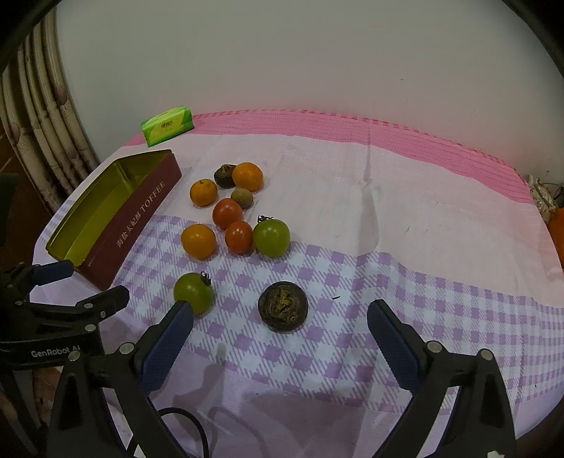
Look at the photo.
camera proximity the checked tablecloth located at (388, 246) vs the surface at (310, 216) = checked tablecloth located at (388, 246)
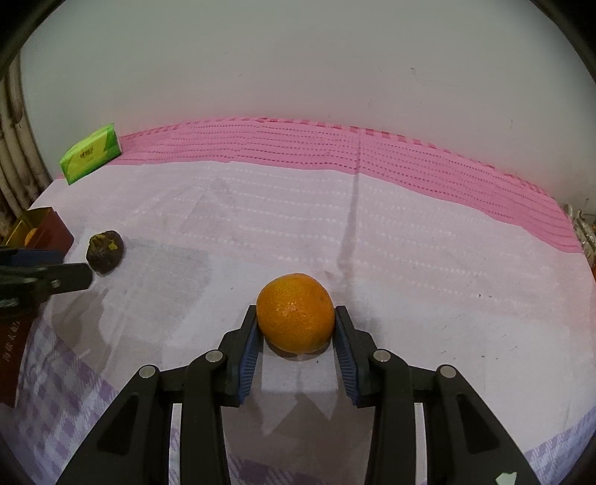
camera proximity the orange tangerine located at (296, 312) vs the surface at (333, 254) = orange tangerine located at (296, 312)
